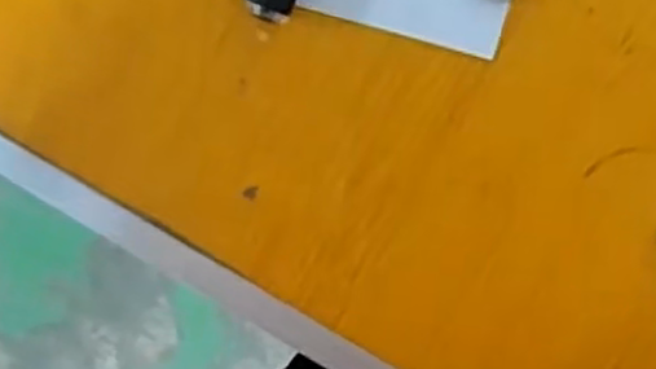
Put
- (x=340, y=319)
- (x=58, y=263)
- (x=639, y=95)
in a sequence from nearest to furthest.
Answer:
(x=639, y=95), (x=340, y=319), (x=58, y=263)

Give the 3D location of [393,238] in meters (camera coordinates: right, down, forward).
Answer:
(0.018, 0.014, 0.246)

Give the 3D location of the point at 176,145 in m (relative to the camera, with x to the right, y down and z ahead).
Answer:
(-0.039, -0.010, 0.253)

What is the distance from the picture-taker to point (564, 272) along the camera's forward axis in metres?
0.240

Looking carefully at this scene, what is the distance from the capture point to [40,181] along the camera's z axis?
261 millimetres

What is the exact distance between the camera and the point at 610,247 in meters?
0.236

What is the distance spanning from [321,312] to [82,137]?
0.254ft

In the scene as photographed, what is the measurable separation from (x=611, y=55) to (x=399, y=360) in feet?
0.324

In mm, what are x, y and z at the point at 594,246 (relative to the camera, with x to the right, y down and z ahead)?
(70, 16, 237)

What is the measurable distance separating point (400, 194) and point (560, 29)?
0.060 metres

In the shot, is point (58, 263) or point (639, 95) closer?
point (639, 95)

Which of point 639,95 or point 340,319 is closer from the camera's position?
point 639,95

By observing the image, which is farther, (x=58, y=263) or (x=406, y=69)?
(x=58, y=263)

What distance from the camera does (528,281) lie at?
0.793ft

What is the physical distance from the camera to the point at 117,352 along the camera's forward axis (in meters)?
1.051

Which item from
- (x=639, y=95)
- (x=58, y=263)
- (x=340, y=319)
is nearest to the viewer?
(x=639, y=95)

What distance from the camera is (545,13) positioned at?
0.230m

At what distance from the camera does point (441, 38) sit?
0.236 m

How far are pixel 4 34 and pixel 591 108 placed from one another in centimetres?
15.3

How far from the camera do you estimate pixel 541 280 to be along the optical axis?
241mm

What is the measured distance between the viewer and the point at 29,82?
0.258 m

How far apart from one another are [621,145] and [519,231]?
35 millimetres

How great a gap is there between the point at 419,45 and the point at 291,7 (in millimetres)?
33
